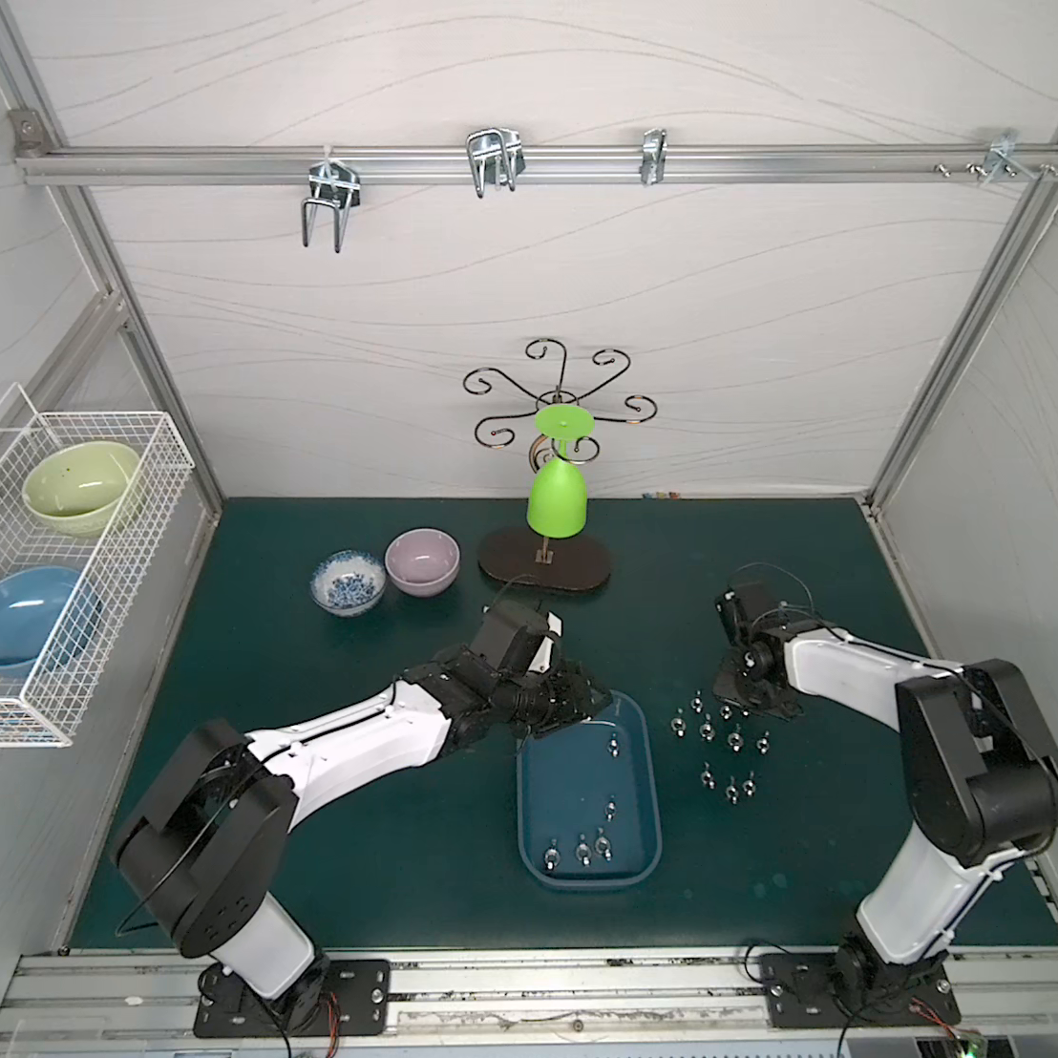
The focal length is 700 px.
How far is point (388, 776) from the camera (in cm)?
58.5
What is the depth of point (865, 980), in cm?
66.7
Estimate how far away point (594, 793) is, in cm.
88.6
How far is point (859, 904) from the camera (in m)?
0.670
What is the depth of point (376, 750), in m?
0.549
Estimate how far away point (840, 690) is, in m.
0.640
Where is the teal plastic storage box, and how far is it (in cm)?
(590, 790), 89.6 cm
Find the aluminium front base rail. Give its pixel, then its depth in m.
(724, 990), 0.771 m
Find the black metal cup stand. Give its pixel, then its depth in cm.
(555, 551), 113.7 cm
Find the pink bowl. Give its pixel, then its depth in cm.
(424, 562), 110.3 cm
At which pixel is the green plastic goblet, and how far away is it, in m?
(558, 488), 0.927 m
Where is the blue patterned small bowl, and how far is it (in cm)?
(345, 584), 110.4 cm
